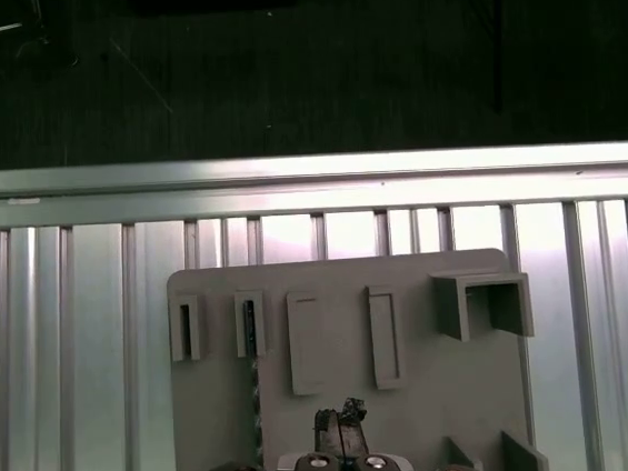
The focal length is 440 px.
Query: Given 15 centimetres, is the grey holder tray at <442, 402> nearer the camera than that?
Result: Nope.
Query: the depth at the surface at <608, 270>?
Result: Approximately 27.9 centimetres.
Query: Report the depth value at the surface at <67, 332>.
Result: Approximately 26.4 centimetres.
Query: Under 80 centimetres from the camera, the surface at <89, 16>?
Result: Nope.
